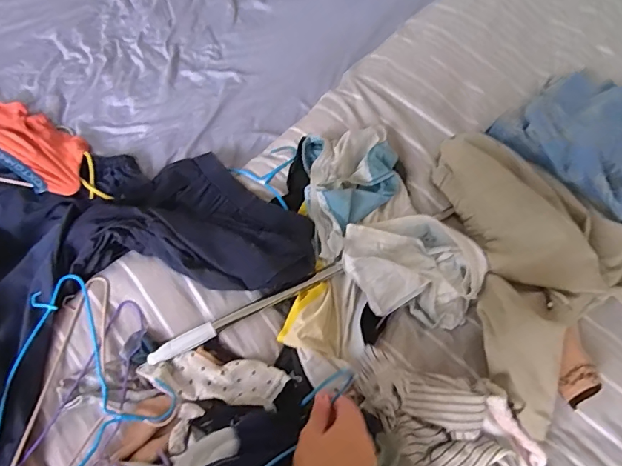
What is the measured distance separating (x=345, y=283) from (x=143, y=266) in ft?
1.15

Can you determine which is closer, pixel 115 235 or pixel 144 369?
pixel 144 369

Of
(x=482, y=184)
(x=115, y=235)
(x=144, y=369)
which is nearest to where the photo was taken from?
(x=144, y=369)

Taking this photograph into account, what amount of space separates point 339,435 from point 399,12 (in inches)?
41.95

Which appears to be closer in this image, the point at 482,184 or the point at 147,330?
the point at 147,330

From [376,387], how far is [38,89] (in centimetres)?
92.4

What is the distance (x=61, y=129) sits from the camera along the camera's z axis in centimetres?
89.1

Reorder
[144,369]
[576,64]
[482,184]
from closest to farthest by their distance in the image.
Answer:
[144,369]
[482,184]
[576,64]

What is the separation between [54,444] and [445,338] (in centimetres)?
63.0

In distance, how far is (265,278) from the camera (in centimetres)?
71.0

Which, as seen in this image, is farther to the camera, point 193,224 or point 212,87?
point 212,87

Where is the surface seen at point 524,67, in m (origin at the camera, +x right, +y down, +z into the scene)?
(0.443, -0.346, 0.983)

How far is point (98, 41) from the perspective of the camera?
39.35 inches

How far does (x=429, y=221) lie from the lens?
2.618 feet

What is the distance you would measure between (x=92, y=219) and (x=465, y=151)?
66.7 centimetres

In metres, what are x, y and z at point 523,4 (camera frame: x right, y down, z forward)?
(0.468, -0.509, 1.045)

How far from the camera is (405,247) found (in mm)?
785

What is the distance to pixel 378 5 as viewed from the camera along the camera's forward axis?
1151 mm

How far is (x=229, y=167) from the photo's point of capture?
2.937 feet

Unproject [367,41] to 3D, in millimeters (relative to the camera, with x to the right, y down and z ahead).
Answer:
(131, -464, 1099)

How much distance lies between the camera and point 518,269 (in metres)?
0.74

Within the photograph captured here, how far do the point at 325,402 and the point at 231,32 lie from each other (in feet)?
3.03

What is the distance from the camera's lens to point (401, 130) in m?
0.91
